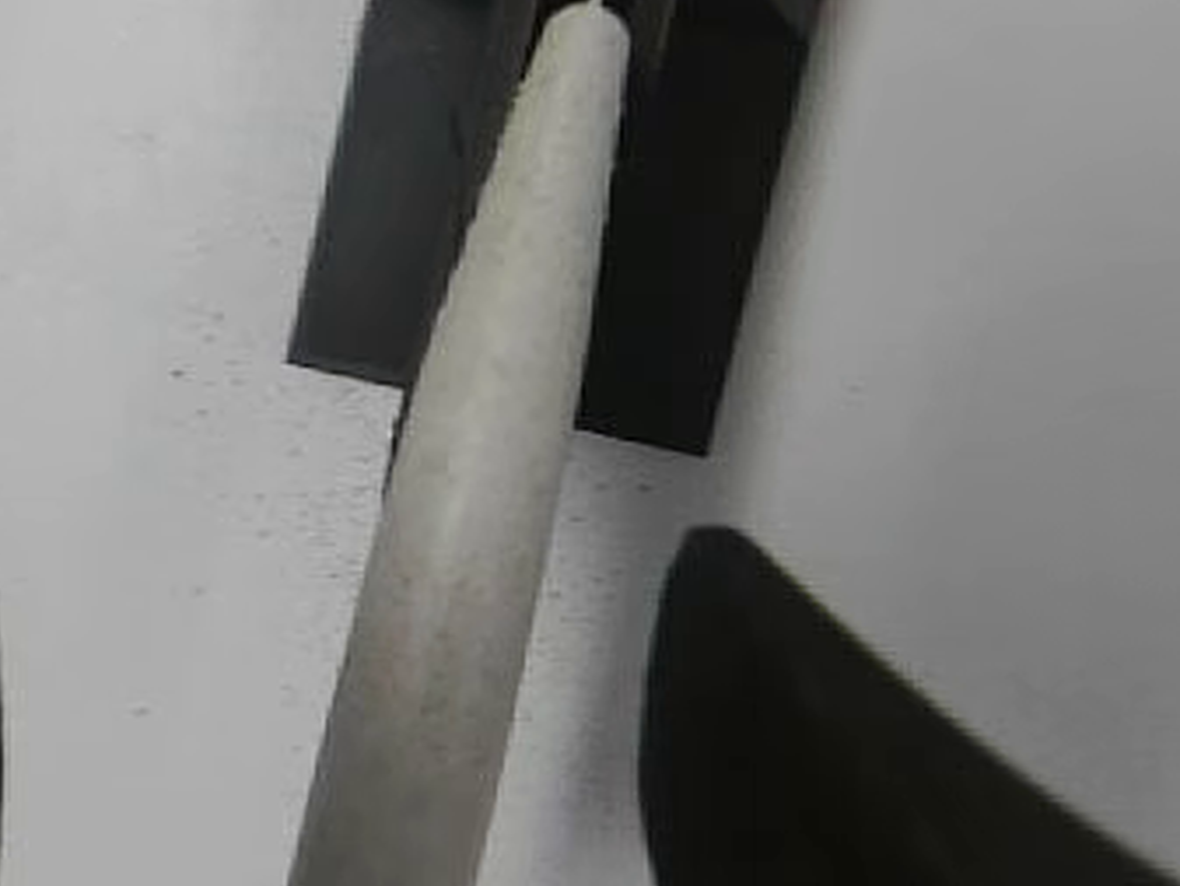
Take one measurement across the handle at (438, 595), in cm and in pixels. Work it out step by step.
Actual size ≈ 1.7 cm
Edge pixels: (366, 579), (530, 617)
Apparent size = √((530 − 366)² + (617 − 579)²) = 168 px
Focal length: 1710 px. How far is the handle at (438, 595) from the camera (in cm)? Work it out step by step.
Depth = focal length × actual size ÷ apparent size = 1710 × 1.7 ÷ 168 = 17.3 cm
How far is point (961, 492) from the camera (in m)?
0.303
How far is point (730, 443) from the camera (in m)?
0.308
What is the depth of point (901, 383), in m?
0.303
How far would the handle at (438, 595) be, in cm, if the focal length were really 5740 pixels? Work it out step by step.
Depth = focal length × actual size ÷ apparent size = 5740 × 1.7 ÷ 168 = 58.1 cm
